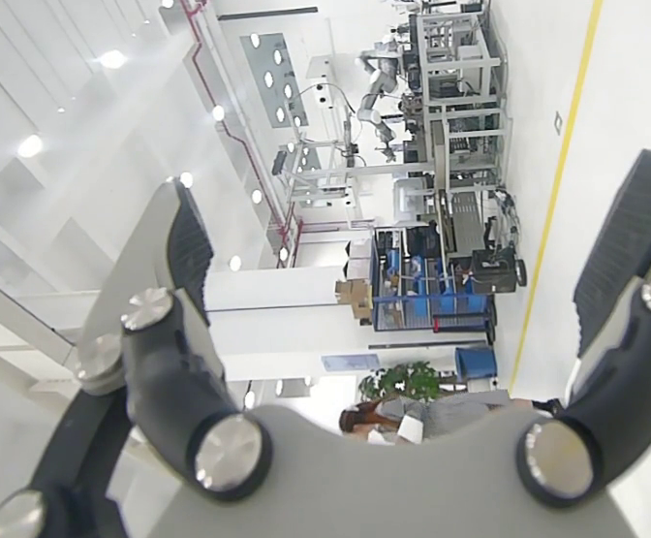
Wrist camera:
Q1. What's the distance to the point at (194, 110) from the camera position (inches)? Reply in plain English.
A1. The depth of the point at (194, 110) is 248.0 inches.

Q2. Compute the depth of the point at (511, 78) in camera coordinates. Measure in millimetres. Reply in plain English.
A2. The camera sees the point at (511, 78) at a depth of 3467 millimetres.

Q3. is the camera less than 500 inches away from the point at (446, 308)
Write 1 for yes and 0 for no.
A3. 1

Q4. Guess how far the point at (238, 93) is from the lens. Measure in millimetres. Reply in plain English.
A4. The estimated depth of the point at (238, 93) from the camera is 7012 millimetres.

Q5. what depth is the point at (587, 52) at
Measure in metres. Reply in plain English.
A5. The point at (587, 52) appears at a camera distance of 1.852 metres.

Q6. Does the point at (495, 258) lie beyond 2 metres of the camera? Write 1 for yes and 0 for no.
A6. 1

